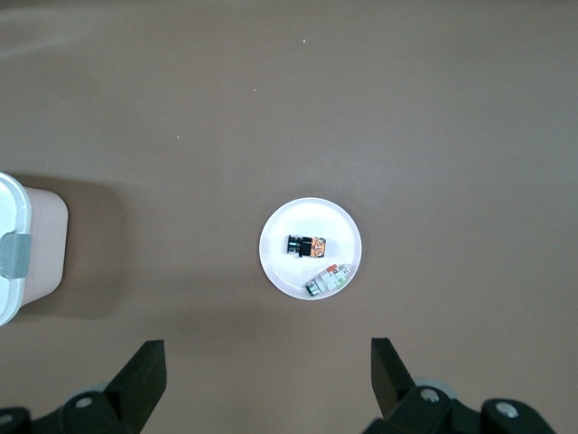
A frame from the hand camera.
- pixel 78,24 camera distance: 65 centimetres.
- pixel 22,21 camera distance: 65 centimetres.
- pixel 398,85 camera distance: 64 centimetres.
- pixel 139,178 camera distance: 65 centimetres.
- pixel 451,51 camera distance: 64 centimetres.
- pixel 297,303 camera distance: 65 centimetres.
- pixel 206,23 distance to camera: 65 centimetres.
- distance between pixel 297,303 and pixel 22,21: 74 centimetres.
